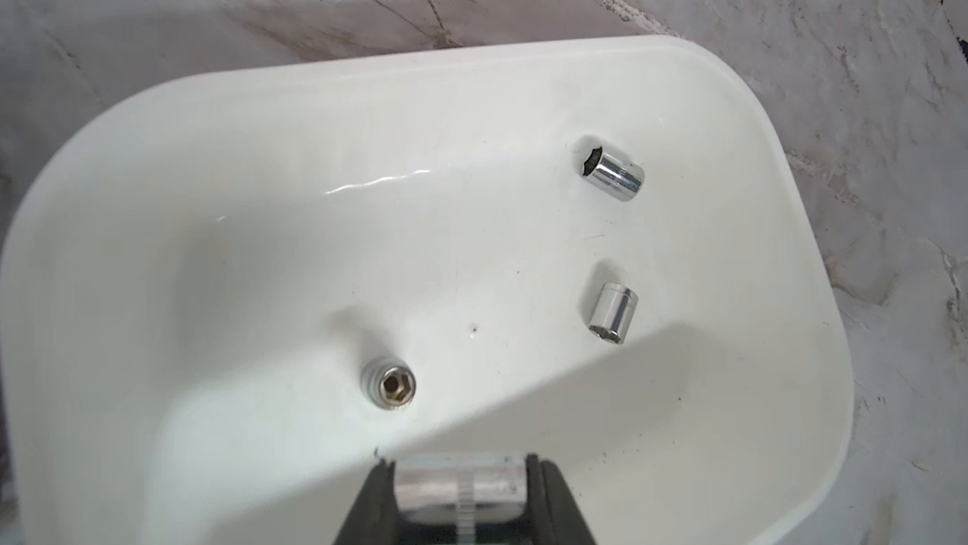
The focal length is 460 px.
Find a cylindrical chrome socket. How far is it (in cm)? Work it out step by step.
Location: (615, 305)
Opposite edges: (603, 338), (622, 286)
Size in pixels = sqrt((622 - 603)**2 + (338 - 286)**2) = 55 px
Real size ~ 2.3 cm
Depth = focal length * real size / size in pixels = 460 * 2.3 / 55 = 19.2 cm
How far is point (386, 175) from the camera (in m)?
0.187
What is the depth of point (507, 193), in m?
0.206
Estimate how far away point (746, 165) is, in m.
0.188
